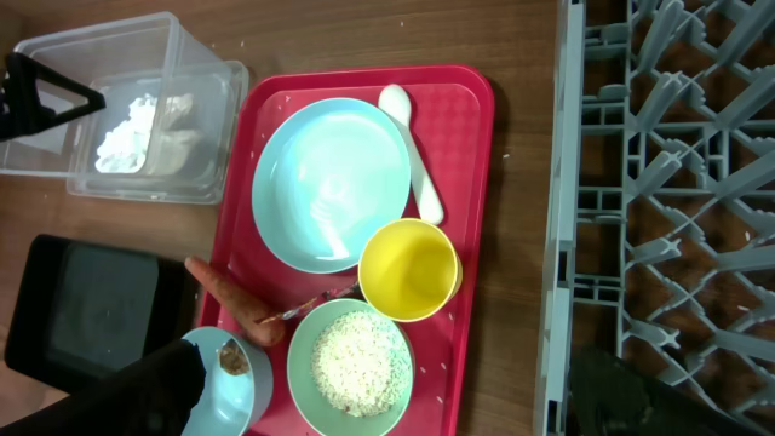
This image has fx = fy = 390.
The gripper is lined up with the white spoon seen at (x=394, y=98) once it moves 0.9 centimetres to the right and 1.4 centimetres up.
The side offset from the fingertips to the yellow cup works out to 2.3 centimetres to the right.
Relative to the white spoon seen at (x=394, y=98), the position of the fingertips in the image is lower.
